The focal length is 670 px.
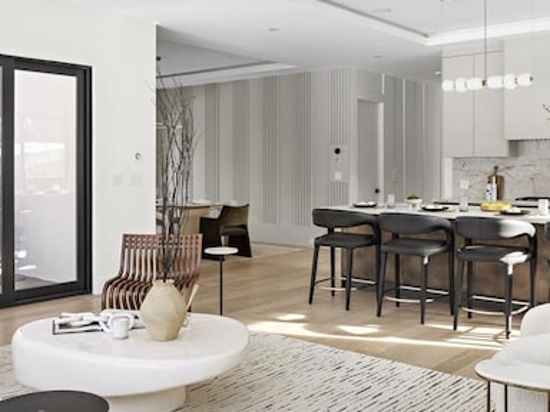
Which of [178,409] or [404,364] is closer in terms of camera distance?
[178,409]

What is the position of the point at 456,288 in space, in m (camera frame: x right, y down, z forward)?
(1.41, 0.64, 5.27)

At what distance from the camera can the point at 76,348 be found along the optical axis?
3334 millimetres

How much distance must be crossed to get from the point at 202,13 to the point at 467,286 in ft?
11.8

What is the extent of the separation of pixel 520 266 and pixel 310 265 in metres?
3.20

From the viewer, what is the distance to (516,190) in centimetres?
829

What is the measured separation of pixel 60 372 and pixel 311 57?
272 inches

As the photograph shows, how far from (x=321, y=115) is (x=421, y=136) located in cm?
237

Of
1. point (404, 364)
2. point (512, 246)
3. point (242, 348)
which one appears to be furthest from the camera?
point (512, 246)

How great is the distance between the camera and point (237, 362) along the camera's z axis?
3283mm

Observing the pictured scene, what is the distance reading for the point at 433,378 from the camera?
4036 millimetres

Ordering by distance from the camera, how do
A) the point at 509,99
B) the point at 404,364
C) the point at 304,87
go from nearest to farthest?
the point at 404,364
the point at 509,99
the point at 304,87

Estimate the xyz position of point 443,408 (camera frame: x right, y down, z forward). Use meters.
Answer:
(0.87, 1.05, 3.54)

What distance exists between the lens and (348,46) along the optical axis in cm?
848

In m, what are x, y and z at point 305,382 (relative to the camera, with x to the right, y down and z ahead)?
(0.18, 1.03, 3.98)

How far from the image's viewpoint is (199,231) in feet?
30.3

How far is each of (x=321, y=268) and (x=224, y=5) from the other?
11.4ft

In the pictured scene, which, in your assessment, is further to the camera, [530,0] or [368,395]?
[530,0]

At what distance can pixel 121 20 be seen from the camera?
6.63m

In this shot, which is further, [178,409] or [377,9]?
[377,9]

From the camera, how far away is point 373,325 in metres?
5.37

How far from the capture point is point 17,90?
19.7 feet

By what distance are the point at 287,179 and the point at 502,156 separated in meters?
3.73
